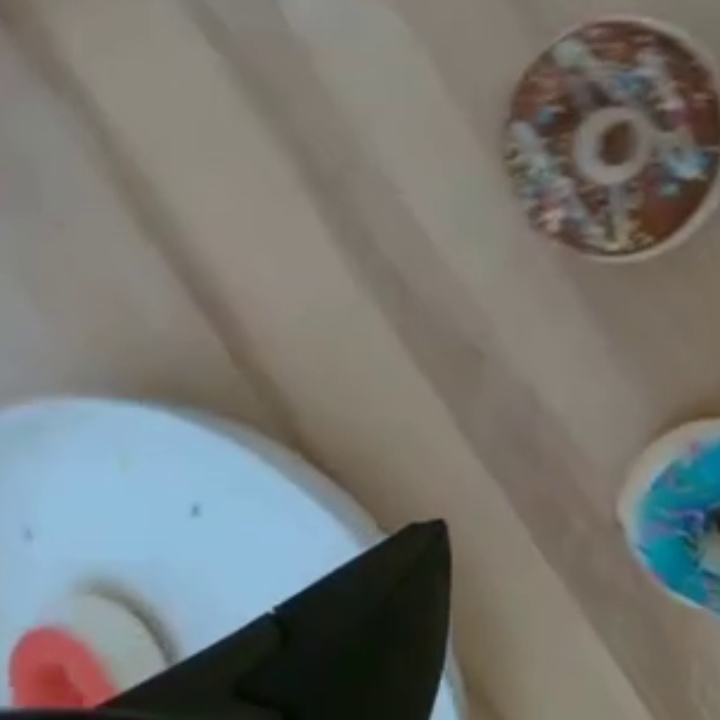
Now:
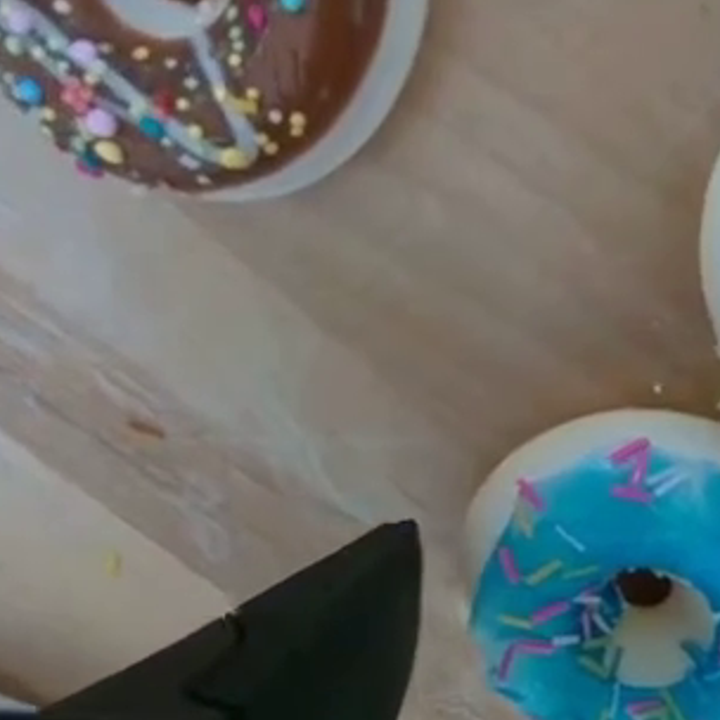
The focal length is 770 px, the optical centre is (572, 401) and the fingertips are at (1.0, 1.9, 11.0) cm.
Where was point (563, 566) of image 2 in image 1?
[698, 489]
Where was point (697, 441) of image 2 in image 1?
out of view
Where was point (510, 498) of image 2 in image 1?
[682, 446]
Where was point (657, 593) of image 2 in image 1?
out of view
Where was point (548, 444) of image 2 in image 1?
[705, 426]
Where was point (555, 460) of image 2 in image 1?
[707, 435]
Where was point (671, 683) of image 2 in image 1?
out of view
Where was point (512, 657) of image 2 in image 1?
[653, 531]
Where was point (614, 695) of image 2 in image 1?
[696, 570]
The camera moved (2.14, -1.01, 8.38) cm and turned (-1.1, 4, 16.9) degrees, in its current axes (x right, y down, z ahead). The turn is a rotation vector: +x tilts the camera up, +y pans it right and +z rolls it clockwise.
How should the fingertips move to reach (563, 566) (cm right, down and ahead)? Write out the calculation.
Match in image 1: (698, 489)
Lens distortion: small
Corrected for the turn = (698, 489) rotated by (1.1, -4, -16.9) degrees = (662, 441)
Parallax in y = 441 - 566 = -125 px
Pixels from centre = 441 - 401 = 40 px
Depth = (focal length · move down - pixels from centre · move ahead) / parallax = (770 · (-1.01) - 40 · 8.38) / (-125) = (-777.7 - 335.2) / (-125) = -1112.9 / (-125) = 8.9 cm
Right of the camera = (x - centre x) · depth / focal length = (563 - 572) · 8.9 / 770 = -0.1 cm
Down from the camera = (y - centre y) · depth / focal length = (566 - 401) · 8.9 / 770 = 1.9 cm
Offset = (right, down, depth) - fingertips = (-0.1, 1.9, 8.9) - (1.0, 1.9, 11.0) = (-1.1, 0.0, -2.1) cm
Between the fingers? yes
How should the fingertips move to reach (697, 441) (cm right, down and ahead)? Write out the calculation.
Match in image 1: out of view, so can't triangulate
Depth ≈ 9.2 cm
Right of the camera = (x - centre x) · depth / focal length = (697 - 572) · 9.2 / 770 = 1.5 cm
Down from the camera = (y - centre y) · depth / focal length = (441 - 401) · 9.2 / 770 = 0.5 cm
Offset = (right, down, depth) - fingertips = (1.5, 0.5, 9.2) - (1.0, 1.9, 11.0) = (0.5, -1.4, -1.8) cm
Between the fingers? no
